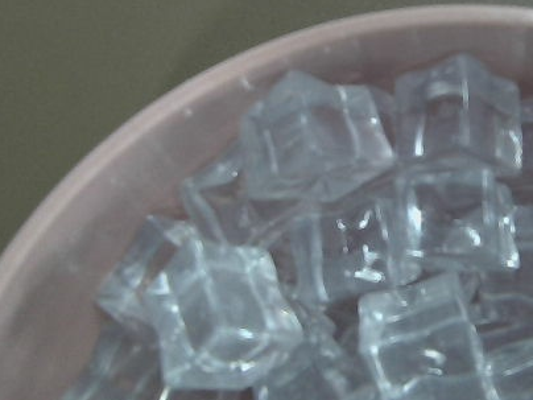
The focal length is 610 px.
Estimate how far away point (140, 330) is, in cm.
14.2
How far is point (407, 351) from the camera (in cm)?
13.8
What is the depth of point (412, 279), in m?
0.137
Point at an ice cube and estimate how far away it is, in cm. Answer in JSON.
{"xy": [457, 110], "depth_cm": 13.0}
